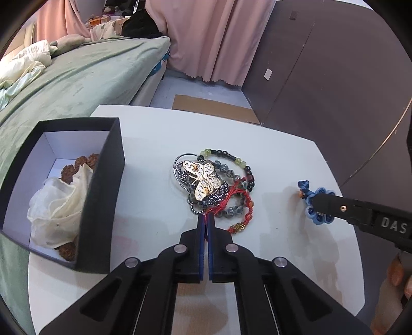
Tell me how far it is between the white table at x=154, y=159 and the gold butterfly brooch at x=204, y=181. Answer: Approximately 65 millimeters
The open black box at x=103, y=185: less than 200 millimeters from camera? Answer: Yes
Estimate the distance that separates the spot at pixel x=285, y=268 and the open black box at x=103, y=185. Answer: Approximately 122 millimeters
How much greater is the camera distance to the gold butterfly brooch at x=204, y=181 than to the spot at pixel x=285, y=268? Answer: Approximately 93 millimeters
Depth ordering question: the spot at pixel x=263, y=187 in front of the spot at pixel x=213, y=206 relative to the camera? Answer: No
